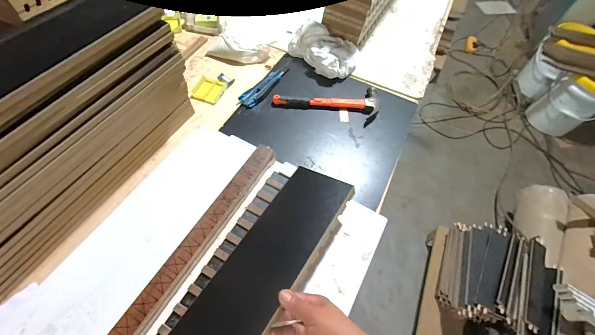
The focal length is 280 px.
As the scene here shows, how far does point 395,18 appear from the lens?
2.927 feet

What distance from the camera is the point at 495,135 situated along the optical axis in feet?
5.404

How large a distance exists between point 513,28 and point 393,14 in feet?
6.292

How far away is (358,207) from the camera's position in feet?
1.744

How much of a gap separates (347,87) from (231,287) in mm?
535

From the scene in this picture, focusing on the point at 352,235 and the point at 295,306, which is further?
the point at 352,235

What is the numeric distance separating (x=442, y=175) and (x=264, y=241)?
135.9cm

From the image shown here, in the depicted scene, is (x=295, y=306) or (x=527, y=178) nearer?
(x=295, y=306)

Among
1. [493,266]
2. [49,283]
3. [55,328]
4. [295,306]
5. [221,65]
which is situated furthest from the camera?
[493,266]

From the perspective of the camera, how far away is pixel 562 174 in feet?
5.091

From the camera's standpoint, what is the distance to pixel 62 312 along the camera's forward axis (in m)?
0.412

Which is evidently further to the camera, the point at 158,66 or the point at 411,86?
the point at 411,86

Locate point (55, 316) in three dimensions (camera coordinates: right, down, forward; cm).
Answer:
(-35.0, 21.6, 41.0)

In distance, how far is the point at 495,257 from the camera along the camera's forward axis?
1.003 metres

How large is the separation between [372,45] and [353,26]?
0.109 meters

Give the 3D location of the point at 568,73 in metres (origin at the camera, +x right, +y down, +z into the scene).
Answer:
(1.367, -0.475, 1.431)

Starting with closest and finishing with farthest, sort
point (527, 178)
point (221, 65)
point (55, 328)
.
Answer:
1. point (55, 328)
2. point (221, 65)
3. point (527, 178)

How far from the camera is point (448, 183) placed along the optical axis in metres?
1.513

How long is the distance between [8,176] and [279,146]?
421 millimetres

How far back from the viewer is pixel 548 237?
113.3 centimetres

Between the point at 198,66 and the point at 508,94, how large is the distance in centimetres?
191.8

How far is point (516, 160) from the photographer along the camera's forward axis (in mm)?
1592

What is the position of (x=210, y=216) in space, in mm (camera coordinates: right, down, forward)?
(-146, 82, 476)
